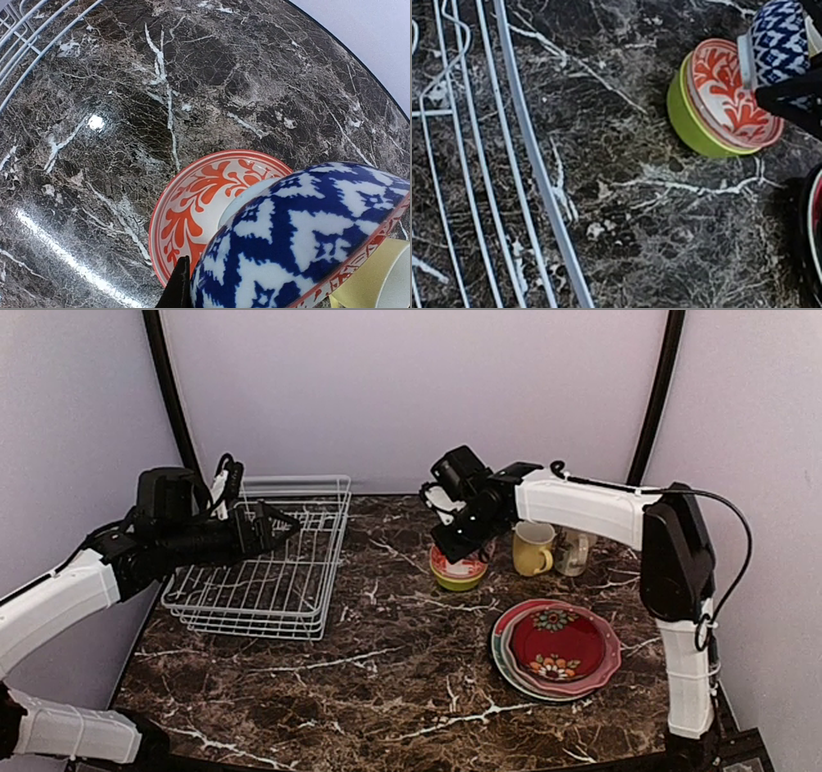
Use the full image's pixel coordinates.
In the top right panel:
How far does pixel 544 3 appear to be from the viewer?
43.4cm

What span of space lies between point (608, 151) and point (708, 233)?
121mm

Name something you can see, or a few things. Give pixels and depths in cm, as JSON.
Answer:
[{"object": "lime-green bowl", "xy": [691, 130], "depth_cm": 41.8}]

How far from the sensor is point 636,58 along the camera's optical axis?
46.8cm

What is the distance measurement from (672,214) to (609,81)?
0.136m

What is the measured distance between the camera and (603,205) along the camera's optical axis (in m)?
0.384

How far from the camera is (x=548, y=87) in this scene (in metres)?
0.401

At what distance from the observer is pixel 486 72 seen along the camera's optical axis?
37.3 centimetres

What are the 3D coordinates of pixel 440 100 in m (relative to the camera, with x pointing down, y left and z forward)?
(-0.037, 0.135, 0.343)

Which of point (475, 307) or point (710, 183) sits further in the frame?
point (710, 183)

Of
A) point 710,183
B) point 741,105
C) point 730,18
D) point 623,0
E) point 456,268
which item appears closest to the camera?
point 456,268

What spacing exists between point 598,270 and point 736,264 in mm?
146

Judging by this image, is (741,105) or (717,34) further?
(717,34)

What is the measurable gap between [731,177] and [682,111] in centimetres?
10.1

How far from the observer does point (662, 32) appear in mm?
505

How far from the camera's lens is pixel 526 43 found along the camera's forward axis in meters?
0.405

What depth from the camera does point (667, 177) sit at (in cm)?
42.9

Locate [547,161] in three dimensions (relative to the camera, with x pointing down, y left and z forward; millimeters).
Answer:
(6, 55, 373)
